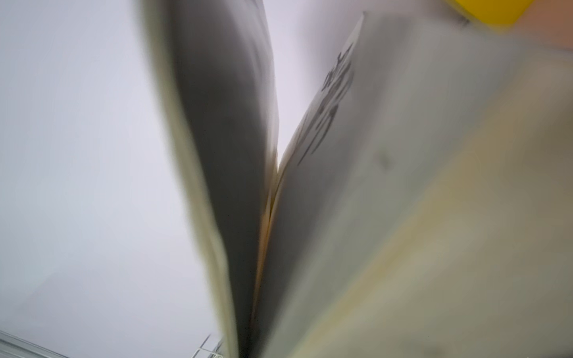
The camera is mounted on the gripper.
Q: I want to know how far the surface at <54, 274> is from the camera. I need it in centimetres.
A: approx. 50.5 centimetres
Q: I want to know how far the surface at <22, 119> is from the camera. I need it in centimetres.
A: approx. 34.7 centimetres
Q: I want to know how far the surface at <284, 24> is from the camera. I need it in centimetres.
A: approx. 28.2 centimetres
Q: I want to know how far the surface at <189, 269> is from the camera. I need it in centimetres.
A: approx. 46.5 centimetres
Q: I want to know how far the surface at <109, 12> is from the camera. I need it in centimetres.
A: approx. 28.2 centimetres
